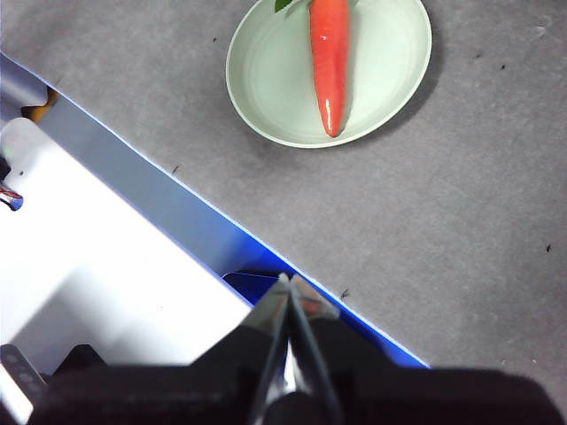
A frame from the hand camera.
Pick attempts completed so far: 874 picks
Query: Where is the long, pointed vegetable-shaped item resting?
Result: on the plate
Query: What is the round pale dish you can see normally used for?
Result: serving food
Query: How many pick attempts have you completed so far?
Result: I have completed 874 picks so far.
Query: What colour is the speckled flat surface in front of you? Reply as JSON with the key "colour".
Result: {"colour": "grey"}
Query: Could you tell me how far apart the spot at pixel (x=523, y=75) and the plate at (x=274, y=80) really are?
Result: About 230 millimeters
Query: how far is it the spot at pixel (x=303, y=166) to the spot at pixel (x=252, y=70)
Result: About 128 millimeters
